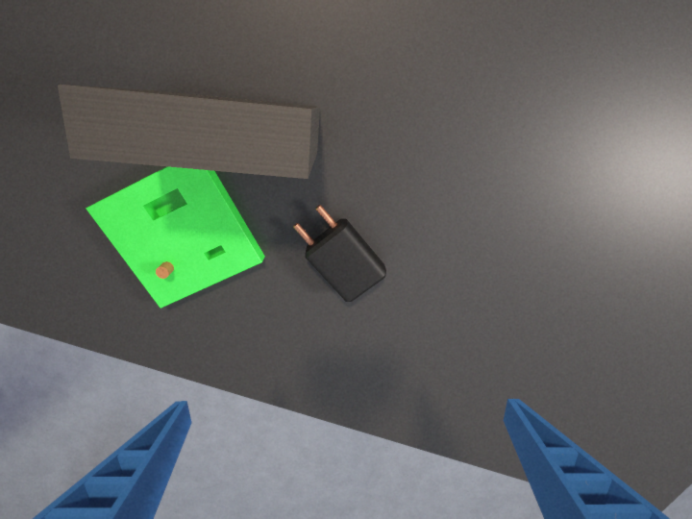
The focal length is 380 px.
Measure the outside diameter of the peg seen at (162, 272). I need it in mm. 8 mm
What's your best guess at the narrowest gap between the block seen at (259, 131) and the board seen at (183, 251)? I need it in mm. 4 mm
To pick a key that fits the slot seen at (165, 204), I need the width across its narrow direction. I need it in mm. 11 mm
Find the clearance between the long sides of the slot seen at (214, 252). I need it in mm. 6 mm
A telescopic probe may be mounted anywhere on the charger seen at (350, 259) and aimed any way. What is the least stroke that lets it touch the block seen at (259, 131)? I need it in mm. 30 mm
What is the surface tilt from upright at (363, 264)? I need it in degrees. 89°
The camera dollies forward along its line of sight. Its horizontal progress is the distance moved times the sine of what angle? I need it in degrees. 22°
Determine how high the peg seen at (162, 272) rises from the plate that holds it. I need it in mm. 9 mm
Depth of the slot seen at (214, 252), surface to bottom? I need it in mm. 8 mm
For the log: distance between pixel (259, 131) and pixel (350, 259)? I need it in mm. 113 mm
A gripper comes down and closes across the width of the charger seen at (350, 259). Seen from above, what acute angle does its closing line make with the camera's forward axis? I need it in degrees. 51°
